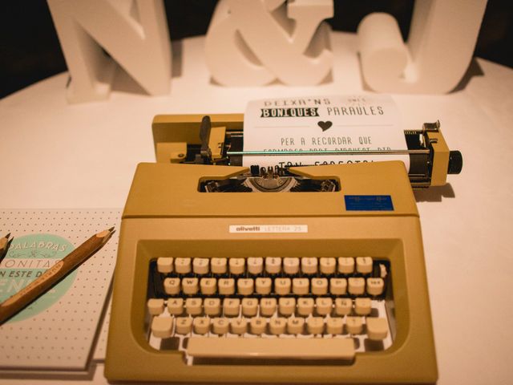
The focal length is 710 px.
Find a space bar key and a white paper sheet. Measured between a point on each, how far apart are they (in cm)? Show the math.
Space bar key: pixel (272, 348), depth ≈ 74.0 cm
White paper sheet: pixel (323, 130), depth ≈ 85.3 cm
Gap across the image ≈ 24.7 cm
Depth gap = 85.3 − 74.0 = 11.3 cm
Total distance = √(gap across the image² + depth gap²) = √(24.7² + 11.3²) = 27.2 cm
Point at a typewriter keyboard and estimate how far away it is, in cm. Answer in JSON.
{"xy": [268, 307], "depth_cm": 76.6}
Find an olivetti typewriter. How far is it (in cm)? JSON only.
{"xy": [273, 264], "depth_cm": 77.3}
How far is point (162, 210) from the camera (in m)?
0.794
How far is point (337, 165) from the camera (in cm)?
82.9
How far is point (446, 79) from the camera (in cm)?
112.1
